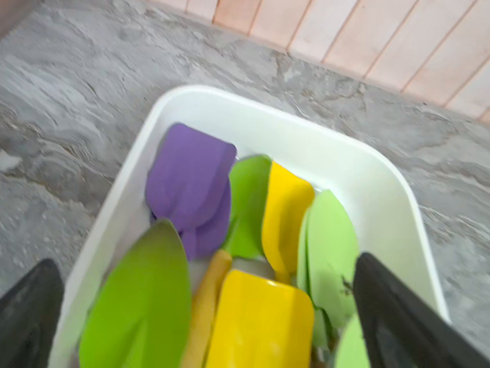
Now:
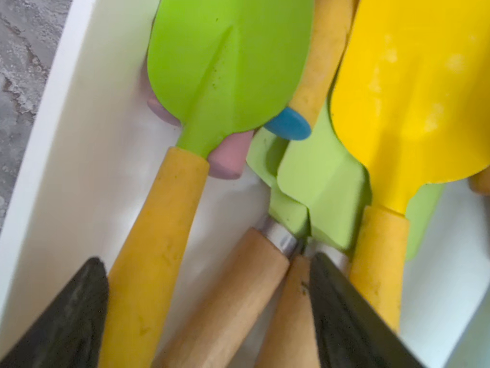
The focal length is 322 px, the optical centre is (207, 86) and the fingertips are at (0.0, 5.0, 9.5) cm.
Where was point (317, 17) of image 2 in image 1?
[193, 316]
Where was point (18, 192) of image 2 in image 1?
out of view
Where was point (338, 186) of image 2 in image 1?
out of view
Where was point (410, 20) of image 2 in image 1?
[247, 317]
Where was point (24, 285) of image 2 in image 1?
out of view
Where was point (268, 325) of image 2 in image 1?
out of view
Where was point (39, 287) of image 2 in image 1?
out of view
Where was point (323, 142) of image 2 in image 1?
out of view
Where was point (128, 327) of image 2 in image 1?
out of view
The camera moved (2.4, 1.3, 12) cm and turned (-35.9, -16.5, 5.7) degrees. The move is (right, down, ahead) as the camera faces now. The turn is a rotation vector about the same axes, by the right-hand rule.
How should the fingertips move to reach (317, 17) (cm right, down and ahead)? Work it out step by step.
Match in image 1: (193, 316)
Lens distortion: small, but non-square pixels can throw off triangulation
Estimated depth ≈ 12.6 cm
Right of the camera ≈ 4.3 cm
Down from the camera ≈ -2.5 cm
Offset = (right, down, depth) − fingertips = (4.3, -2.5, 12.6) − (0.0, 5.0, 9.5) = (4.3, -7.5, 3.1) cm
Between the fingers? no
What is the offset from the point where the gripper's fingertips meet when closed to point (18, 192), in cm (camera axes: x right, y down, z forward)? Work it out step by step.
Match in image 1: out of view, so can't triangulate
Estimated depth ≈ 8.8 cm
Right of the camera ≈ -5.2 cm
Down from the camera ≈ 2.7 cm
Offset = (right, down, depth) − fingertips = (-5.2, 2.7, 8.8) − (0.0, 5.0, 9.5) = (-5.2, -2.3, -0.7) cm
Between the fingers? no
